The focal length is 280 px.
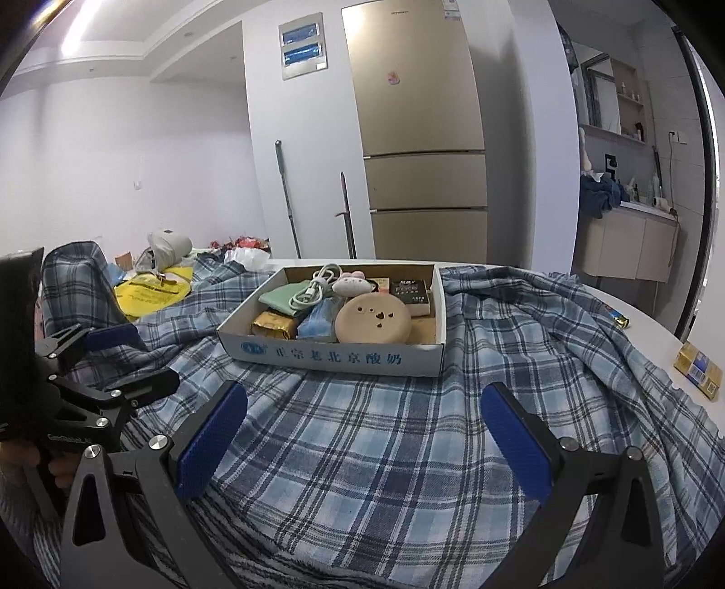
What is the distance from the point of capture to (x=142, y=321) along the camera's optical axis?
1.095 feet

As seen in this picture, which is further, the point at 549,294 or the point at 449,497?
the point at 549,294

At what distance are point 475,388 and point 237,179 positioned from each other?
365.4 centimetres

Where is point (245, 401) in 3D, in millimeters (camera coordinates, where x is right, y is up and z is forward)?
(-49, -41, 104)

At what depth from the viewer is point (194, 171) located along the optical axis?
2.404 m

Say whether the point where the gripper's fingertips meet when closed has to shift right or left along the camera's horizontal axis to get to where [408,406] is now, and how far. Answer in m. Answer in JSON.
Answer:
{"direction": "right", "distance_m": 0.038}

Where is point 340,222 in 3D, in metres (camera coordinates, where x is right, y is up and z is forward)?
(-0.141, 0.532, 1.803)

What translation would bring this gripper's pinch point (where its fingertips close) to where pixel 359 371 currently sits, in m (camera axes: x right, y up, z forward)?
(-0.004, -0.030, 0.132)

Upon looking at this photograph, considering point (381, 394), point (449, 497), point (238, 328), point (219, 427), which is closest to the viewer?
point (219, 427)

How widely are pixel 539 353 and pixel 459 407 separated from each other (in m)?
0.125

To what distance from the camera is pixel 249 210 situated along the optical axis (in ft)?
10.900

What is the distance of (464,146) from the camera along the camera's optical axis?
95.7cm

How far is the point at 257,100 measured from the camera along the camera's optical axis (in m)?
1.492

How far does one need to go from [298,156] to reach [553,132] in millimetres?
1523

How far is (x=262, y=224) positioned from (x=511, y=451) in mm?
3978

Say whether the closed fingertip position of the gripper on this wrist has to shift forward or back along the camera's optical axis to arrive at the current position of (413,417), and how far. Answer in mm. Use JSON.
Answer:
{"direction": "forward", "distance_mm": 81}

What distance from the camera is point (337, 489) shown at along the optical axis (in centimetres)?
15.9

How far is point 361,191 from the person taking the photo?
166.3 centimetres

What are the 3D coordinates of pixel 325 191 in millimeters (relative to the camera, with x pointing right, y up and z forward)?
(-240, 728, 1724)

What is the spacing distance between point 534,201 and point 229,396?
4.536 ft

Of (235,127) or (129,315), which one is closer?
(129,315)

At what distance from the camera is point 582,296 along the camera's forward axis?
10.01 inches

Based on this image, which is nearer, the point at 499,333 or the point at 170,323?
the point at 499,333

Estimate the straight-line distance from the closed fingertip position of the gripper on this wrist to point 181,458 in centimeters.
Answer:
8.9

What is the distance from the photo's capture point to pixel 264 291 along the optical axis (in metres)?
0.380

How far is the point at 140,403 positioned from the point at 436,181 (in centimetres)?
118.9

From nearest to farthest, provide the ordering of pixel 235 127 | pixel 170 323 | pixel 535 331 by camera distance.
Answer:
1. pixel 535 331
2. pixel 170 323
3. pixel 235 127
